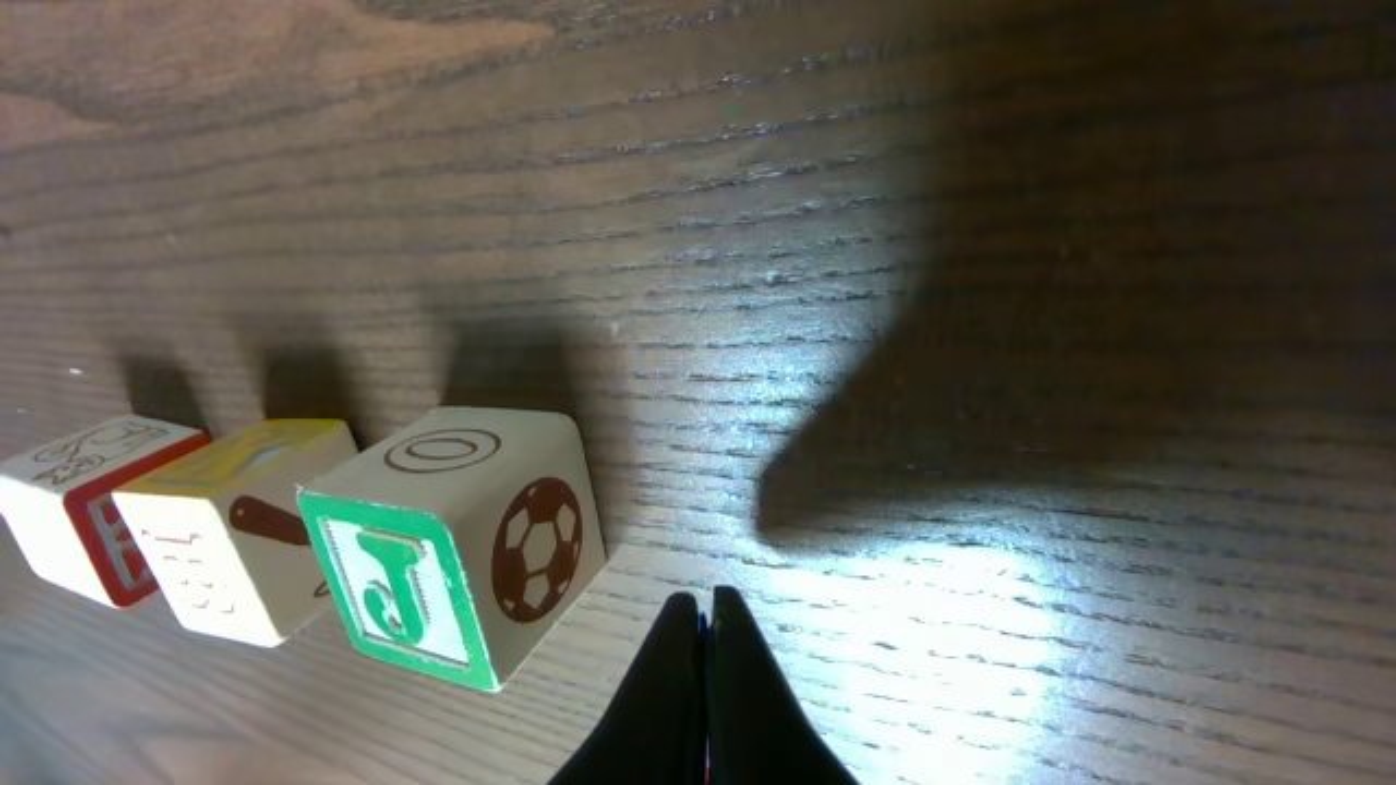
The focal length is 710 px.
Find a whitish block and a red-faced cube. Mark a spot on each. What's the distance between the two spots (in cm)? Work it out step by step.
Whitish block: pixel (452, 524), depth ≈ 8.9 cm
Red-faced cube: pixel (59, 480), depth ≈ 14.1 cm
Offset in the image plane ≈ 9.7 cm
Depth offset = 14.1 − 8.9 = 5.2 cm
Total distance = √(offset in the image plane² + depth offset²) = √(9.7² + 5.2²) = 11.0 cm
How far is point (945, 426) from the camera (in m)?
0.086
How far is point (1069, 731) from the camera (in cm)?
9.6
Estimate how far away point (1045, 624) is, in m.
0.091
